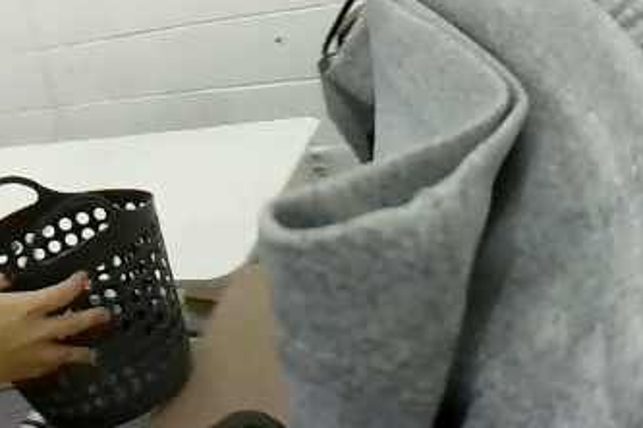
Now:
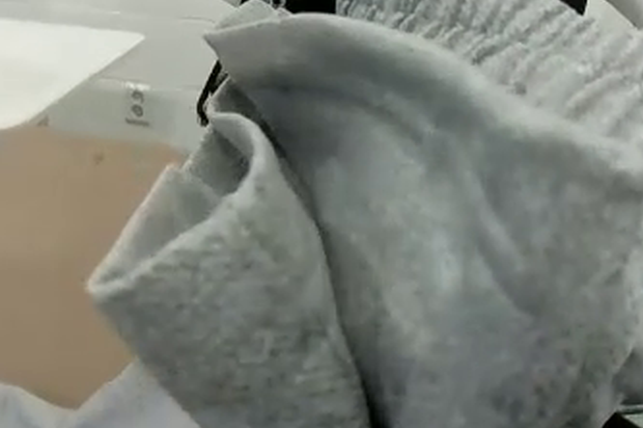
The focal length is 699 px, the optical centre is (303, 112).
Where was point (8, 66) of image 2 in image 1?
[202, 195]
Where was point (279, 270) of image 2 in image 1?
moved
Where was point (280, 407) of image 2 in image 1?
moved
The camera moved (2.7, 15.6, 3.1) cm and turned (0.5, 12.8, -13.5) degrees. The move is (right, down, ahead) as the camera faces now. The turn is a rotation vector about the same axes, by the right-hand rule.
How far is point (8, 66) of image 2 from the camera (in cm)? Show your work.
Same point in image 1: (202, 195)
Lens distortion: too large to triangulate
Estimated depth ≈ 109.8 cm
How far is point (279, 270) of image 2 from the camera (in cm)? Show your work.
Same point in image 1: it moved, so can't triangulate
Estimated depth ≈ 9.1 cm
